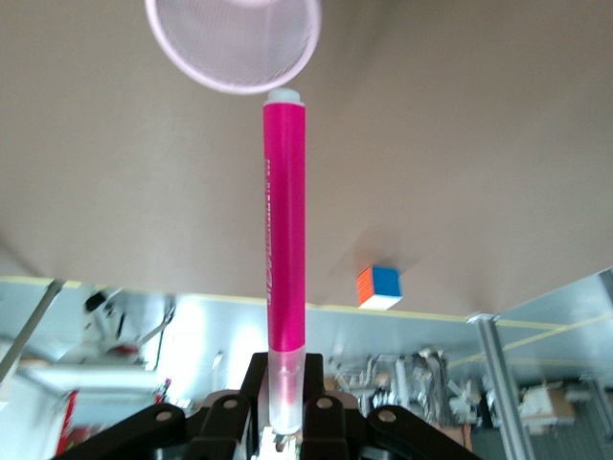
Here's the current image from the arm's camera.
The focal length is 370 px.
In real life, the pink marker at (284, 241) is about 13 cm long.
